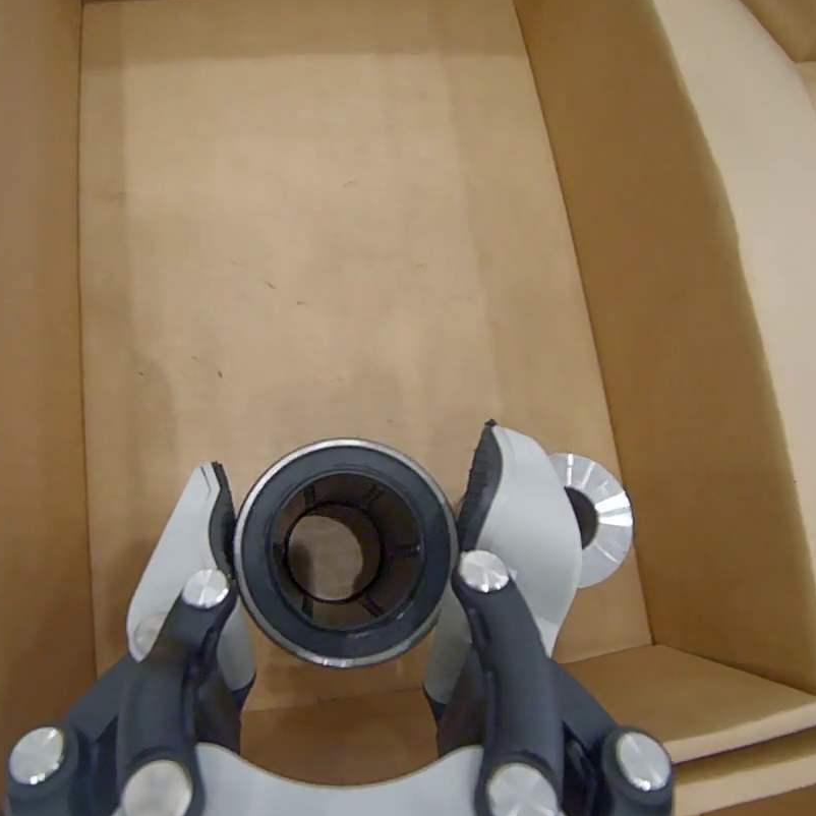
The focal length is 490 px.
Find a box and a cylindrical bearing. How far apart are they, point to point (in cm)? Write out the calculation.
Box: at (629, 206), depth ≈ 17.1 cm
Cylindrical bearing: at (344, 538), depth ≈ 17.6 cm
Difference in the image plane ≈ 16.0 cm
Depth difference = 17.6 − 17.1 = 0.5 cm
Straight-line distance = √(difference in the image plane² + depth difference²) = √(16.0² + 0.5²) = 16.0 cm
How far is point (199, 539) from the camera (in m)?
0.102
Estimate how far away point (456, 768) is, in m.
0.062
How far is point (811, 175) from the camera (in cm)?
20.0
